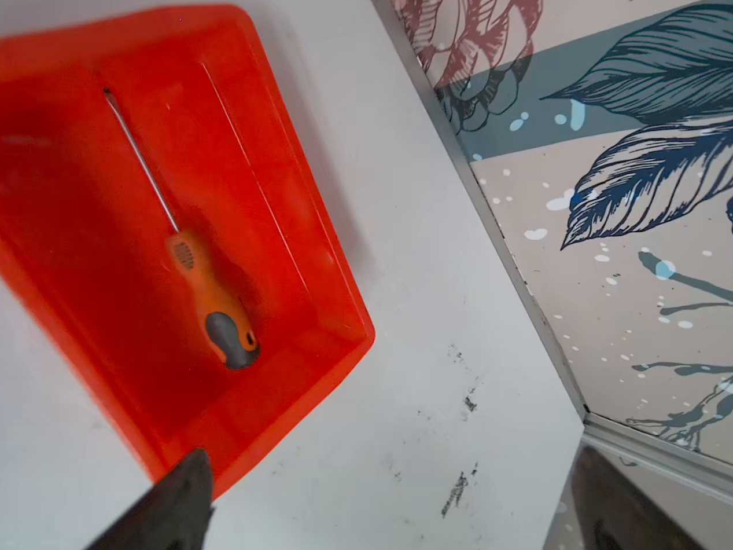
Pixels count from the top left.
How far off is the screwdriver at <204, 277> from the bin at <35, 42> (inches)? Digits only.
Answer: 4.8
From the viewpoint of this shot, is the bin at <35, 42> under 8 in away?
Answer: Yes.
If I'm looking through this camera, how far away is the screwdriver at <204, 277> (inches)? Digits only.
Answer: 9.1
Quick check: how far is point <711, 21> from point <288, 237> (inches)? Digits only.
Answer: 11.9
How long would a straight line from point <648, 114> to point <339, 374> be (inches)? Digits only.
Answer: 11.8
Which of point <665, 426> or point <339, 374> is the shorter distance from the camera?
Answer: point <339, 374>
